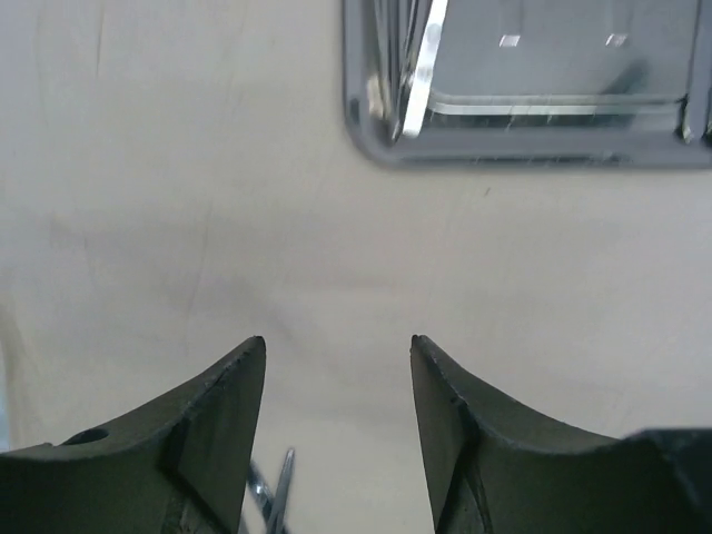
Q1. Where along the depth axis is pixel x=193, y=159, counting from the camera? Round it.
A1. Roughly 24 cm

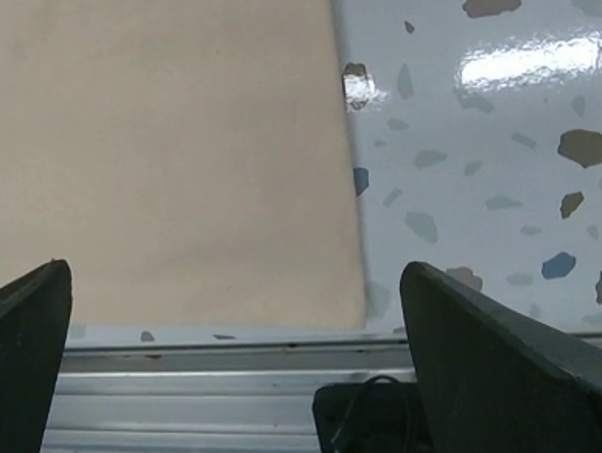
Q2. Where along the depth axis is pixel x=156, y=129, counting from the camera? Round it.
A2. Roughly 29 cm

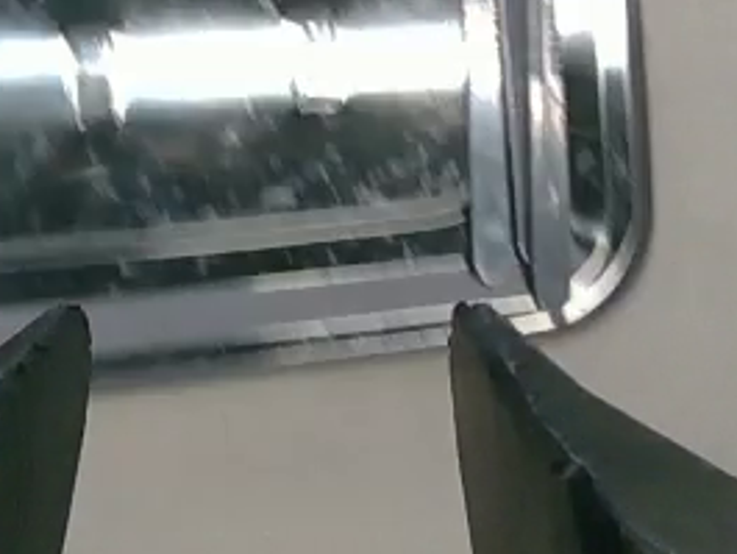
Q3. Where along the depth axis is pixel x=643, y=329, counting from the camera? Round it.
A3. Roughly 33 cm

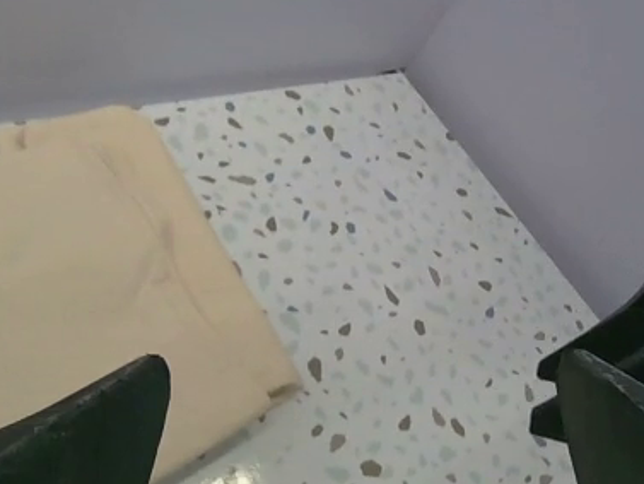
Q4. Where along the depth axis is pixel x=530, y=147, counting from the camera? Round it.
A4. Roughly 90 cm

